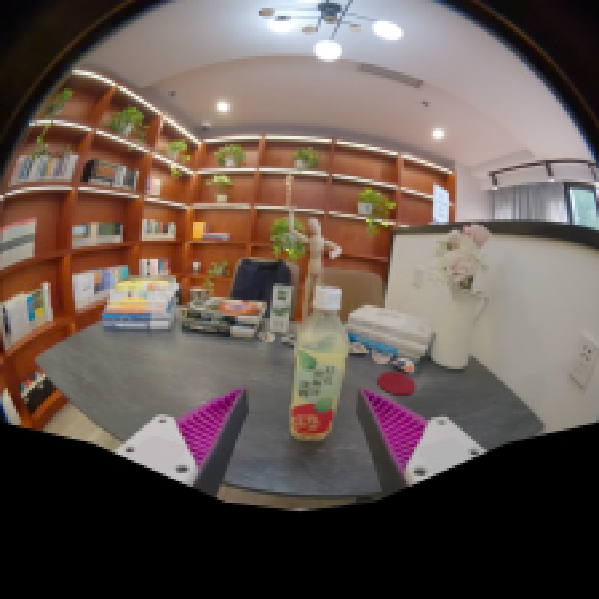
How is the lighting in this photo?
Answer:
The room is brightly and evenly lit, with ceiling lamps and light strips along the shelves.
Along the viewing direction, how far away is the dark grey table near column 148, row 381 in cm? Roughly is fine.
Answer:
35
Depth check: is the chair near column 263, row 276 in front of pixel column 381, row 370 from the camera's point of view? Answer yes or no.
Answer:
no
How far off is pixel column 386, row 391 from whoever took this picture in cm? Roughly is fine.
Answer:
42
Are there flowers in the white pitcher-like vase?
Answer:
Yes, pale pink ones.
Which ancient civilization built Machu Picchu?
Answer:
The Inca.
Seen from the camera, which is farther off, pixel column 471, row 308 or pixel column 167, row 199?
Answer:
pixel column 167, row 199
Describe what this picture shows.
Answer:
A gripper with purple ridged pads faces a drink bottle on a dark table, with stacks of books, a wooden figure and a vase of flowers nearby, and wooden bookshelves with green plants behind.
